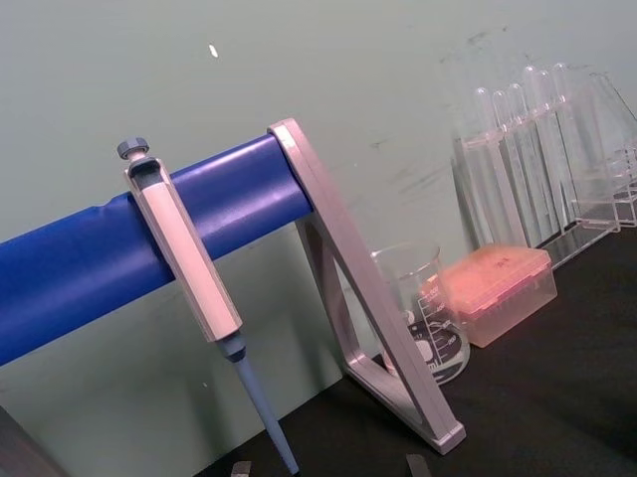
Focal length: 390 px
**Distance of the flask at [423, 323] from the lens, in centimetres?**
Roughly 38.0cm.

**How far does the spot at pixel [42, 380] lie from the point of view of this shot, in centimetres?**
37.4cm or so.

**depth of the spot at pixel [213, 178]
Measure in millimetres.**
Depth: 271mm.

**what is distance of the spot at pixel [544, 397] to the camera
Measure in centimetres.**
Looks like 32.9cm.

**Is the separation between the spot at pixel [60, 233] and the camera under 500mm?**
Yes.

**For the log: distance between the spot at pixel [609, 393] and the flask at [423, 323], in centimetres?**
approx 15.3cm

